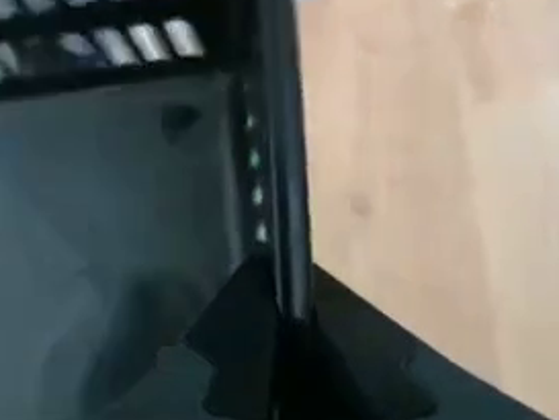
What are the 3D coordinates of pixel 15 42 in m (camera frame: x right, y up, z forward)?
(-0.059, 0.037, 0.141)

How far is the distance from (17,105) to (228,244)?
0.220 ft

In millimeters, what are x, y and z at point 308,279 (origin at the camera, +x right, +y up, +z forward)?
(4, -9, 93)

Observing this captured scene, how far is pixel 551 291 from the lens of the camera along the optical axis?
0.246 m

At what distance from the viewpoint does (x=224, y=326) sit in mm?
80

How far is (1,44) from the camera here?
0.141m

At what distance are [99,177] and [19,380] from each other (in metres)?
0.056

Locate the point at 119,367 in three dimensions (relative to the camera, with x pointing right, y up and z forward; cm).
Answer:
(-4.0, -3.9, 16.5)

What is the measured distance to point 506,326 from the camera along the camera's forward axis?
25.2cm

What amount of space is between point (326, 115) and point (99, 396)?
0.648 feet

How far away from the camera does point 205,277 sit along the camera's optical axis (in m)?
0.164

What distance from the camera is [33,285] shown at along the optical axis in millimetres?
168

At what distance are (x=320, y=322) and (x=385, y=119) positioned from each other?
9.14 inches

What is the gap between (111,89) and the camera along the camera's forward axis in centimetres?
16.6

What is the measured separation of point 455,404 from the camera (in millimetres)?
63

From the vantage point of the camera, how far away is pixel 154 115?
0.165 m

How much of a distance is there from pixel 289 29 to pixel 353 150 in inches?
8.61

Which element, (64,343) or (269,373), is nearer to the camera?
(269,373)

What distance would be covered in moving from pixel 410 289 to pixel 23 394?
0.163 metres

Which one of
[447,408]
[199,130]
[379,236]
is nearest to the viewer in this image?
[447,408]

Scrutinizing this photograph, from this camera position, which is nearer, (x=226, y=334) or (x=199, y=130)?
(x=226, y=334)

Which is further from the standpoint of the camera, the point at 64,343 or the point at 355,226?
the point at 355,226

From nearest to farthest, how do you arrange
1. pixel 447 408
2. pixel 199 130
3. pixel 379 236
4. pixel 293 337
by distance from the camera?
1. pixel 447 408
2. pixel 293 337
3. pixel 199 130
4. pixel 379 236
